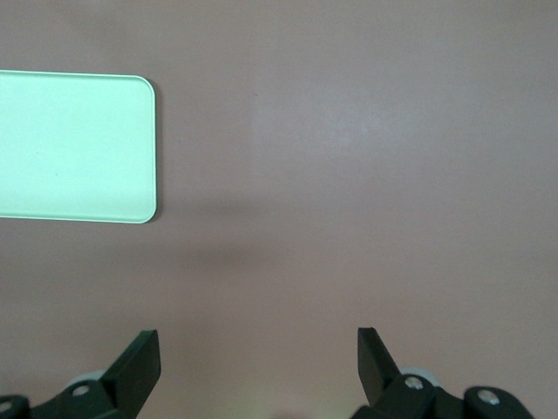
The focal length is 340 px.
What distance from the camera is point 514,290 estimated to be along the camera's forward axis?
0.64 m

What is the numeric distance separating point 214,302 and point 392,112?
487 millimetres

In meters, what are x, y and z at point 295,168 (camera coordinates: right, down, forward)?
(0.026, -0.078, 0.617)

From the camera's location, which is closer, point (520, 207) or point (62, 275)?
point (520, 207)

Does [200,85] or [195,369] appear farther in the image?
[195,369]

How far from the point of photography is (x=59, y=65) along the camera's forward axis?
599 mm

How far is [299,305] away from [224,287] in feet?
0.49

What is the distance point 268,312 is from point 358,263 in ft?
0.65

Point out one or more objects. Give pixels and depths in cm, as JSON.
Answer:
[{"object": "tray", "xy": [79, 146], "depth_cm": 61.7}]

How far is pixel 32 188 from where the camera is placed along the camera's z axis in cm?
62.8

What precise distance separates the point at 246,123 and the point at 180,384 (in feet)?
1.77

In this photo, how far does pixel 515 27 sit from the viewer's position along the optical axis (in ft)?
1.88

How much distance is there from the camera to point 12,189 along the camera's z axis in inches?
24.71

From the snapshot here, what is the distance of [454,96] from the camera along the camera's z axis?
59.2 cm

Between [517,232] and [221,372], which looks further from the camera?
[221,372]

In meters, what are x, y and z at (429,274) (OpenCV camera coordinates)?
(0.283, 0.122, 0.642)

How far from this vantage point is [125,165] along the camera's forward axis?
0.62m

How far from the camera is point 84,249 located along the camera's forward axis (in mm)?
650
